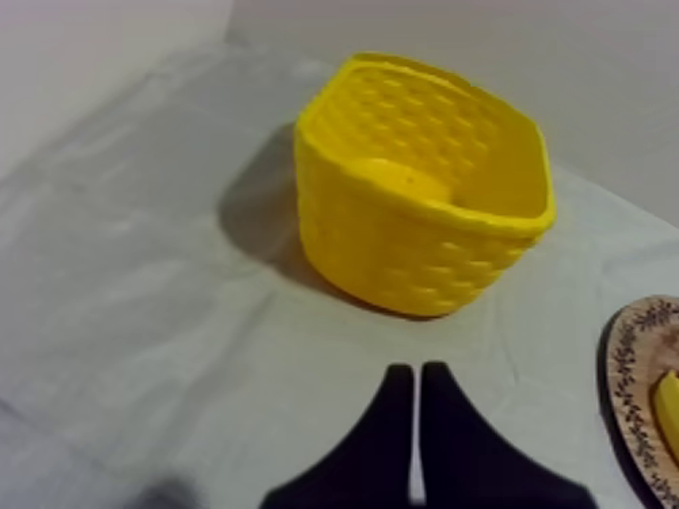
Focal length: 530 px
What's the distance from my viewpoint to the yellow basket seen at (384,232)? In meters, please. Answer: 0.331 meters.
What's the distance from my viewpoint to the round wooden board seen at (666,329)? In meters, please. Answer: 0.474 meters.
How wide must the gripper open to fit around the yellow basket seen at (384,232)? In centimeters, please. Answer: 17.2 centimeters.
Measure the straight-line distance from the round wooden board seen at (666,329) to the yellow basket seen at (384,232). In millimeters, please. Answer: 320 millimeters.
